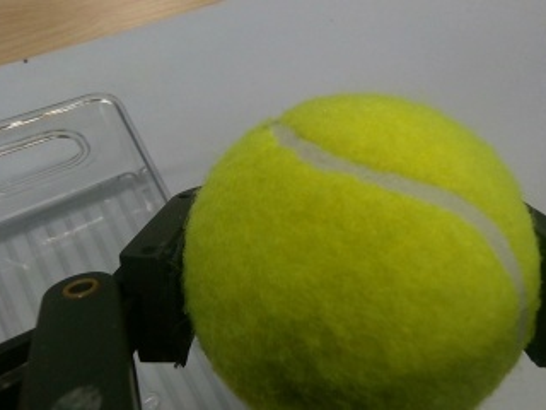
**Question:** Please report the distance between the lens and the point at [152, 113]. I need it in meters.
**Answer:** 0.261 m

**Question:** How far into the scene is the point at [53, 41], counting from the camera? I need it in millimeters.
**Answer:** 272 mm

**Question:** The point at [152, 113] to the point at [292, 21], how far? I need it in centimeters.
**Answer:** 14.3 cm

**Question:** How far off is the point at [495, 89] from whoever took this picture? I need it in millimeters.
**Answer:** 317 mm

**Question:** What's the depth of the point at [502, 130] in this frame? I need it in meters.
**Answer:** 0.301 m

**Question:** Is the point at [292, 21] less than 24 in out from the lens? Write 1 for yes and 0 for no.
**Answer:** 1

